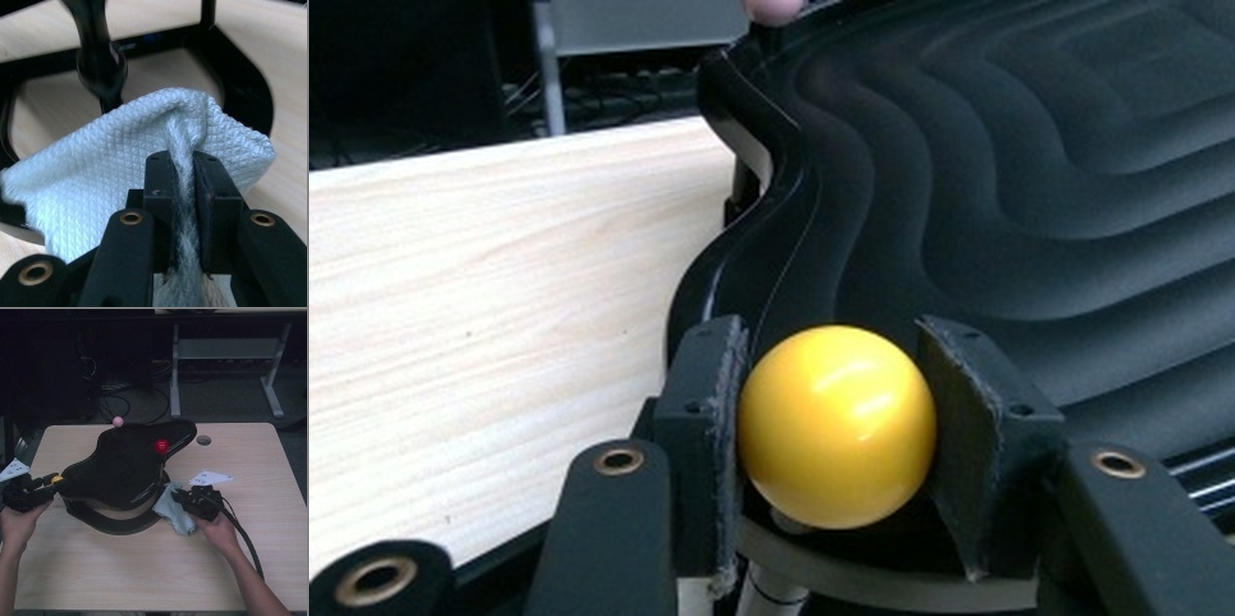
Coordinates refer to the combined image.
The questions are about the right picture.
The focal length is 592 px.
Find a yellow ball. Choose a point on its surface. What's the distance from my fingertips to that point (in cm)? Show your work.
Where the fingertips would meet: at (829, 365), depth ≈ 11.4 cm
Yellow ball: at (834, 424), depth ≈ 8.3 cm
Ahead = object depth - fingertip depth = 8.3 - 11.4 = -3.1 cm
Right of the fingertips ≈ -0.2 cm
Down from the fingertips ≈ 0.6 cm
Straight-line distance = √(ahead² + right² + down²) = √((-3.1)² + (-0.2)² + 0.6²) = 3.2 cm
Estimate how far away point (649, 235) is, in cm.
33.7
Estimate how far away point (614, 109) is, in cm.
185.9
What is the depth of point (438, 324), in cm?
27.0
